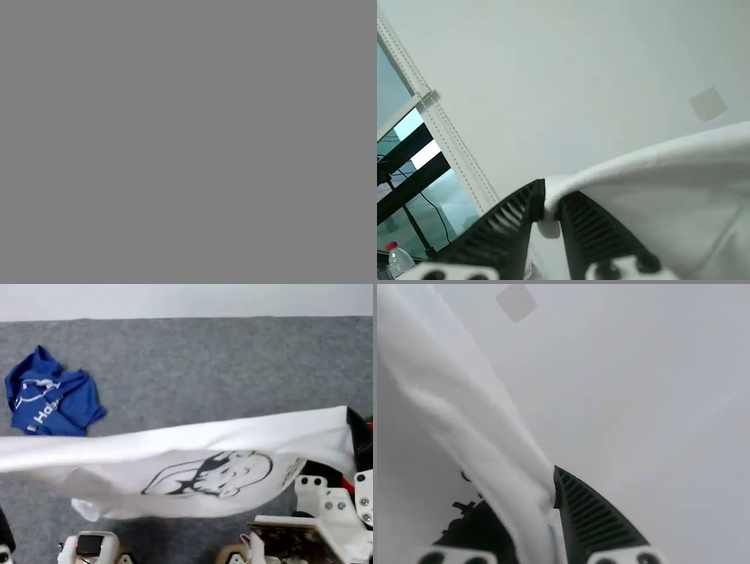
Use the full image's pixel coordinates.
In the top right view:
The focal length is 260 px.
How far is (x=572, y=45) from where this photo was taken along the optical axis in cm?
59.2

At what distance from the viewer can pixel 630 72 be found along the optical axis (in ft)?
1.83

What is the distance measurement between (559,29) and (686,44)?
0.27 metres

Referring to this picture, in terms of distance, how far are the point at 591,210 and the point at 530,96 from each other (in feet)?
1.73

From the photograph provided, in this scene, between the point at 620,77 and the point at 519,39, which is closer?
the point at 620,77

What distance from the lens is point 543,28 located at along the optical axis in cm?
61.0

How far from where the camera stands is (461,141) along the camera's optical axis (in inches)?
25.58

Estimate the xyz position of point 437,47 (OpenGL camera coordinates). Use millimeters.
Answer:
(-322, 240, -679)

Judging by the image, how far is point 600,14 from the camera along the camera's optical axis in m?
0.58

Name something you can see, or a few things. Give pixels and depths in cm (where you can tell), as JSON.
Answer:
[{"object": "red-capped bottle", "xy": [394, 258]}, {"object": "pale wall", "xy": [569, 76], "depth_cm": 59.0}]

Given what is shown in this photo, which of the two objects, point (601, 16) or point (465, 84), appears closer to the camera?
point (601, 16)

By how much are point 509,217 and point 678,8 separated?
593 millimetres

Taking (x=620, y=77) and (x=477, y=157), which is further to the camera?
(x=477, y=157)

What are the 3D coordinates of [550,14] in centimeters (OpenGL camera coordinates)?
(-2.7, 29.0, -60.8)

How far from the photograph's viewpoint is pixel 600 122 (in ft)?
1.87

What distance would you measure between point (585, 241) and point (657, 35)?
557 millimetres

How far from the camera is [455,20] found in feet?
2.19

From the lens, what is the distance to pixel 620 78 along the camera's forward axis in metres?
0.56
